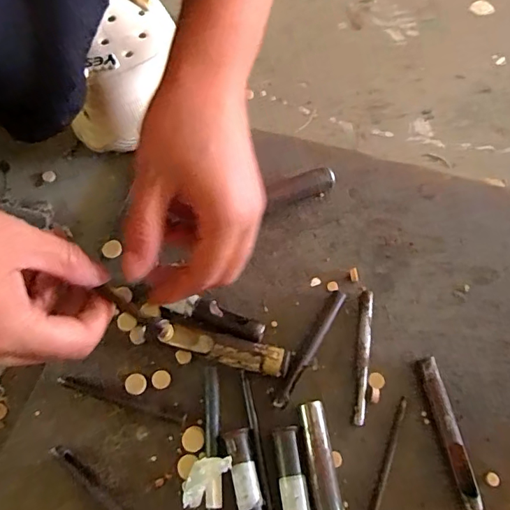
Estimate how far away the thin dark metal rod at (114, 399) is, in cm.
30.5
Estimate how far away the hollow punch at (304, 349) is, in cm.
31.1
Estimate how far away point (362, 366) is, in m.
0.306
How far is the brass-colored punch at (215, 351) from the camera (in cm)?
31.0
